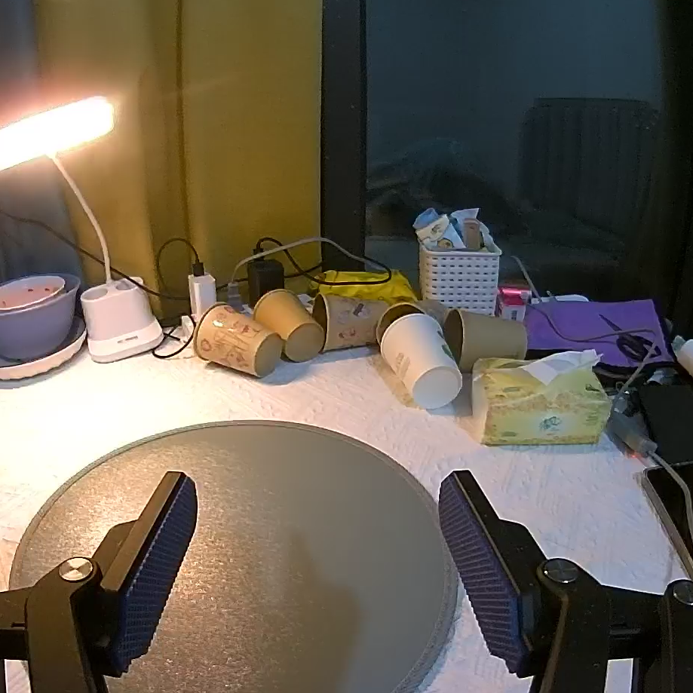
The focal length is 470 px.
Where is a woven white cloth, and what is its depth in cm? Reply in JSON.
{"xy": [11, 442], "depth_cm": 39.7}
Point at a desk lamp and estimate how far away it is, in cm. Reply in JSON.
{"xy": [120, 320], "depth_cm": 58.8}
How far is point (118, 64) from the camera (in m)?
0.44
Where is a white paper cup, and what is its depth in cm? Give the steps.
Position in the image: (418, 354)
Endpoints: (400, 318), (444, 405)
Apparent span = sqrt((444 - 400)^2 + (405 - 318)^2) = 97 px
Actual span ≈ 10.1 cm
Distance from the camera = focal length * actual span / apparent span = 470 * 10.1 / 97 = 48.9 cm
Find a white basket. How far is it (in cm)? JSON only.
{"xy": [459, 278], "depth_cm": 56.7}
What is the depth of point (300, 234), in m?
0.63
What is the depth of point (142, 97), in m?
0.48
